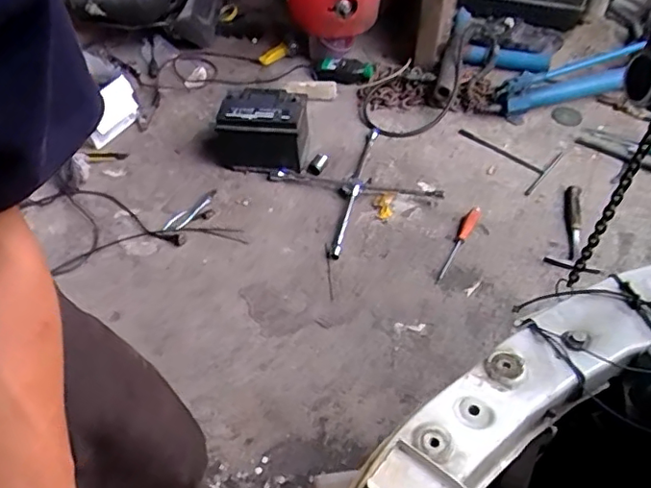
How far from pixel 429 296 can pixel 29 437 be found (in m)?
1.30

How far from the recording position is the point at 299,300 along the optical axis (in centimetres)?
159.1

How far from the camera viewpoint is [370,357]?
146.4 cm

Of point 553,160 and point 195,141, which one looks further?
point 195,141

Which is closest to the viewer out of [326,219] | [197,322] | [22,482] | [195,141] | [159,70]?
[22,482]

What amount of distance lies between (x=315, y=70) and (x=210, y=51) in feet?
1.65

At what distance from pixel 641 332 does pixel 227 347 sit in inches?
45.56

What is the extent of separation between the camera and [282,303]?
158.9 cm

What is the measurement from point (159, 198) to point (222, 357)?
65.2cm

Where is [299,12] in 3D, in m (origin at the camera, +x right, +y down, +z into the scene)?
(-0.097, -0.854, 2.159)

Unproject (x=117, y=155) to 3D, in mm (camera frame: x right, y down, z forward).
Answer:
(-728, -311, 2032)

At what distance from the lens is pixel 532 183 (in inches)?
70.72

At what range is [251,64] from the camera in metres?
2.43

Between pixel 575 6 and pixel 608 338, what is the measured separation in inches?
77.71

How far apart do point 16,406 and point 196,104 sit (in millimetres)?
2085

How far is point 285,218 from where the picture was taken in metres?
1.82

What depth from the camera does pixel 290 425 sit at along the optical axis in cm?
135.5

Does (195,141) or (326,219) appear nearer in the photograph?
(326,219)

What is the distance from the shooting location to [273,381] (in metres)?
1.44

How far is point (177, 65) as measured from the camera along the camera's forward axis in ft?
7.82

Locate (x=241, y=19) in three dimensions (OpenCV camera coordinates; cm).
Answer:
(-36.9, -98.6, 256.8)

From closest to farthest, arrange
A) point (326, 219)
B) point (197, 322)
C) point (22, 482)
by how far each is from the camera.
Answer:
1. point (22, 482)
2. point (197, 322)
3. point (326, 219)

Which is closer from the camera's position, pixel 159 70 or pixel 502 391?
pixel 502 391
